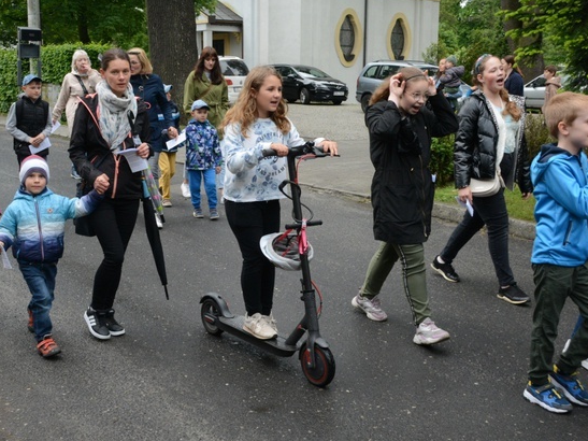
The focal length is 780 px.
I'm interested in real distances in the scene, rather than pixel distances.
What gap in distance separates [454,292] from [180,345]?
2.45 meters

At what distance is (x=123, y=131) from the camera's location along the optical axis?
5355 millimetres

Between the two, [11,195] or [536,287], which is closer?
[536,287]

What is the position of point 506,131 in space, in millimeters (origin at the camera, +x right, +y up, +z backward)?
(1708, 712, -6295)

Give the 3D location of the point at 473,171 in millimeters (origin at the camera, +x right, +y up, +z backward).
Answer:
(1426, 389, -6229)

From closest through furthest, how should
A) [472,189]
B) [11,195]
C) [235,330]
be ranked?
1. [235,330]
2. [472,189]
3. [11,195]

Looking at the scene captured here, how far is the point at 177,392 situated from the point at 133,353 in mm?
743

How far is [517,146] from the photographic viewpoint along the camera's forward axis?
6353 mm

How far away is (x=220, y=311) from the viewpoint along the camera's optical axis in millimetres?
5372

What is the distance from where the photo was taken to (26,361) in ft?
16.7

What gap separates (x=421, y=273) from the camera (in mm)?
5287

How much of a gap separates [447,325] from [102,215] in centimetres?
262

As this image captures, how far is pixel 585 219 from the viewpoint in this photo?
4224 millimetres

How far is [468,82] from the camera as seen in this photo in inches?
741

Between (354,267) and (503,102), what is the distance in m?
2.05

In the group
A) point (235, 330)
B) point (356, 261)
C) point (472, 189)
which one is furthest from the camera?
point (356, 261)

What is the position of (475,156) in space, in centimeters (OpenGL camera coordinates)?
(144, 51, -621)

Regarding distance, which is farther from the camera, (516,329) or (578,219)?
(516,329)

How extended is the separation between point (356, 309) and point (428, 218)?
3.74ft

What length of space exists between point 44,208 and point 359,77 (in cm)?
2204

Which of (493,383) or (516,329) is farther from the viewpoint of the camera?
(516,329)

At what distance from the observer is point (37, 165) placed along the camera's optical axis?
16.8 feet

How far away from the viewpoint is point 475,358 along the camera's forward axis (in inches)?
203
